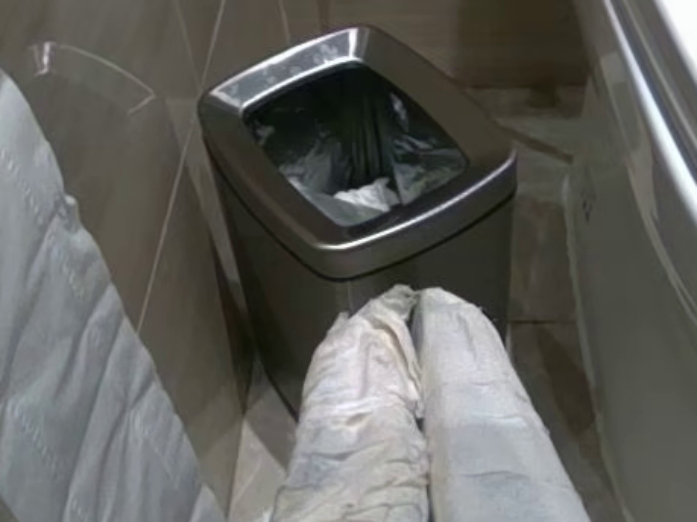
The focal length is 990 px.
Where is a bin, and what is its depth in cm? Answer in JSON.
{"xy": [362, 158], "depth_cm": 80.1}
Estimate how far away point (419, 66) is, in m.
0.737
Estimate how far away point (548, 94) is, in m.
1.112
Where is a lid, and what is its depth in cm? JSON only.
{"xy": [342, 246], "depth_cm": 63.9}
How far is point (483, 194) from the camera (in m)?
0.647
